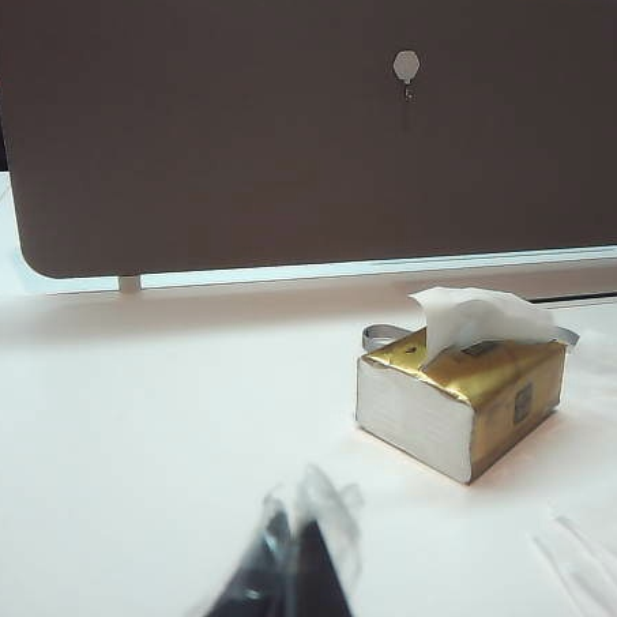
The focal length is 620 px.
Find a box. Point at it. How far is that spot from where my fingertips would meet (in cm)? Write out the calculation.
Where the fingertips would meet: pixel (291, 539), depth ≈ 9.5 cm
Box: pixel (456, 413), depth ≈ 39.2 cm
Forward = object depth - fingertip depth = 39.2 - 9.5 = 29.7 cm
Right of the fingertips ≈ 7.6 cm
Down from the fingertips ≈ 3.9 cm
Straight-line distance = sqrt(forward^2 + right^2 + down^2) = sqrt(29.7^2 + 7.6^2 + 3.9^2) = 30.9 cm
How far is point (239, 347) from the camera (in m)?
0.574
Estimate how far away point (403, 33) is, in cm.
67.6
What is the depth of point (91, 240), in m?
0.653
